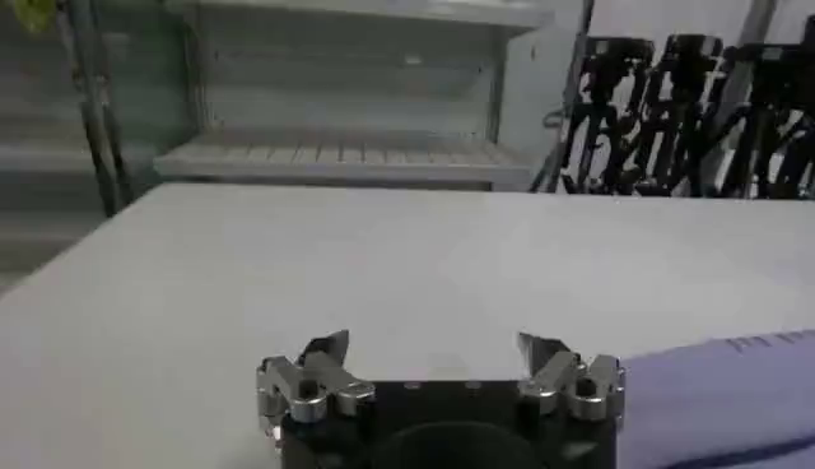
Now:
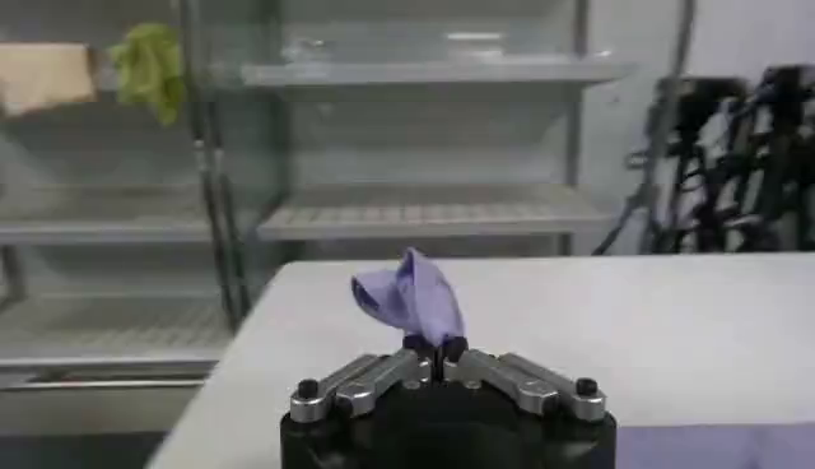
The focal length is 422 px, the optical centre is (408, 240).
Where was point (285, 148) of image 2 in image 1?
[194, 83]
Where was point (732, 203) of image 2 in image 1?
[636, 165]
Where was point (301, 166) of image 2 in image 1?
[211, 102]
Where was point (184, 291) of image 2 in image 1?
[77, 235]
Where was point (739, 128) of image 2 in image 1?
[643, 93]
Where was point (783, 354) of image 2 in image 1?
[633, 272]
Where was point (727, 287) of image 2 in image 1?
[604, 221]
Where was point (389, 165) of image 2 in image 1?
[308, 108]
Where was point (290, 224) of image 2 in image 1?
[192, 159]
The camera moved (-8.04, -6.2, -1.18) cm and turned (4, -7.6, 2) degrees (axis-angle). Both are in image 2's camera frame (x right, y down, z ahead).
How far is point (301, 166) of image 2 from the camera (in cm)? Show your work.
Match in image 1: (211, 102)
Lens distortion: small
With the camera's turn undone = (211, 102) rotated by (-4, 7.6, -2) degrees = (275, 145)
Disparity in x = 275 - 301 = -26 px
Pixels from centre = 275 - 408 = -133 px
Depth = (focal length * move right - pixels from centre * move ahead) / disparity = (422 * (-8.04) - (-133) * (-1.18)) / (-26) = (-3392.88 - 156.94) / (-26) = -3549.82 / (-26) = 136.5 cm
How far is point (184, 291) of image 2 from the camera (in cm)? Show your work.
Match in image 1: (77, 235)
Lens distortion: small
With the camera's turn undone = (77, 235) rotated by (-4, 7.6, -2) degrees = (159, 273)
Disparity in x = 159 - 184 = -25 px
Pixels from centre = 159 - 408 = -249 px
Depth = (focal length * move right - pixels from centre * move ahead) / disparity = (422 * (-8.04) - (-249) * (-1.18)) / (-25) = (-3392.88 - 293.82) / (-25) = -3686.7 / (-25) = 147.5 cm
